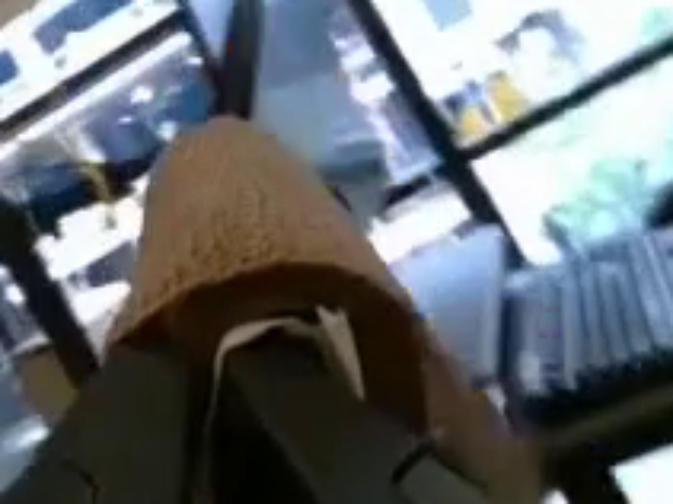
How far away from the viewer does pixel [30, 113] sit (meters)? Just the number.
3.254
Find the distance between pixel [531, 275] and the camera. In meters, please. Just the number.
1.446
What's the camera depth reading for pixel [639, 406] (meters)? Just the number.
1.018
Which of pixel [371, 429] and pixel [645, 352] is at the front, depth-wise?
pixel [371, 429]
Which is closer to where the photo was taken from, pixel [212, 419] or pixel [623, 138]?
pixel [212, 419]
